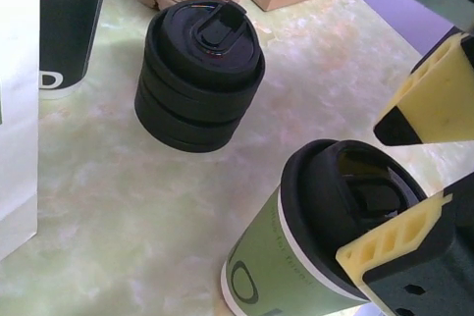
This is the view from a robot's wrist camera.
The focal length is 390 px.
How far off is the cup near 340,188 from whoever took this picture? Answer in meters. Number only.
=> 0.164
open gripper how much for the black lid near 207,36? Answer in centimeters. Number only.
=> 7.2
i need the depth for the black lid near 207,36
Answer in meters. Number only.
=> 0.267
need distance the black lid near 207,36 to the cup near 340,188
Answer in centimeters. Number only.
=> 16.4
